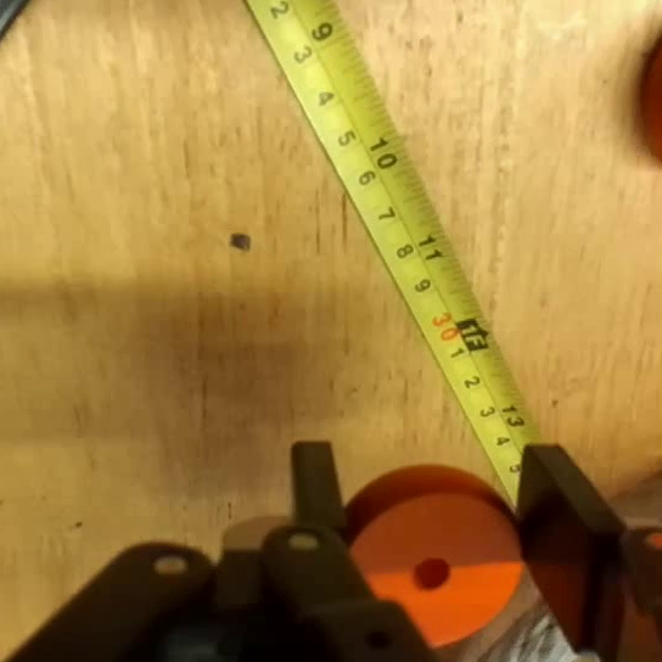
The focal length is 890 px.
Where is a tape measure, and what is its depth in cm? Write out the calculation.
Location: (404, 235)
Edges: (363, 221), (425, 189)
Size in the image = √((425 − 363)² + (221 − 189)²) = 70 px
Actual size ≈ 1.5 cm
Depth = focal length × actual size ÷ size in the image = 890 × 1.5 ÷ 70 = 19.1 cm
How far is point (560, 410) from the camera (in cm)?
22.9
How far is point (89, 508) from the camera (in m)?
0.222
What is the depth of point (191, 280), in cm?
20.1
